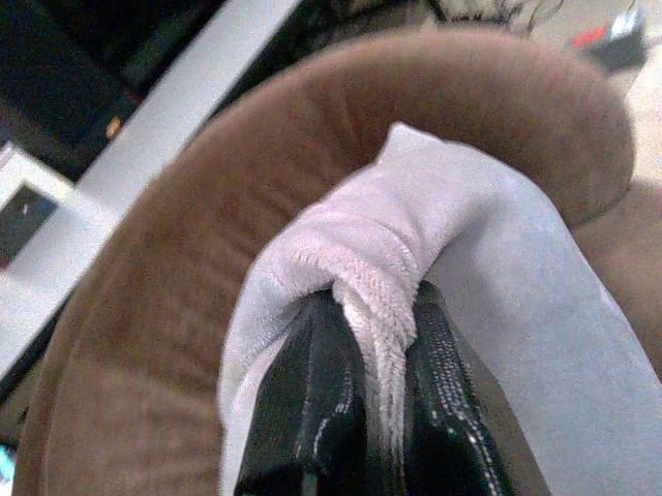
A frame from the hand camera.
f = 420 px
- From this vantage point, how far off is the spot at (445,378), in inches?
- ~2.4 inches.
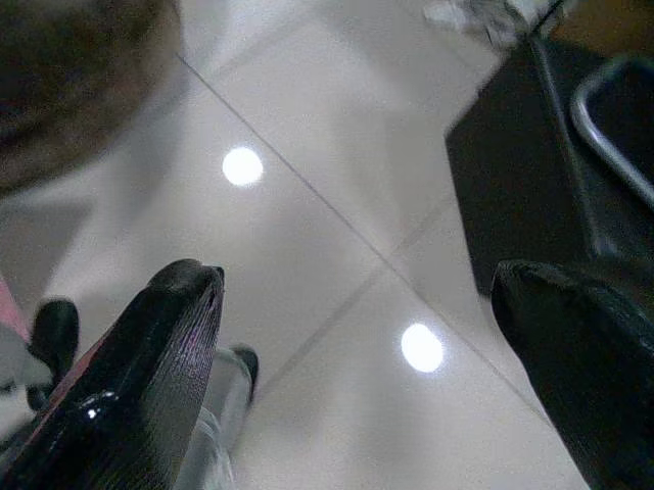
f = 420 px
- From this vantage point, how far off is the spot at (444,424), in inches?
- ~29.5 inches.
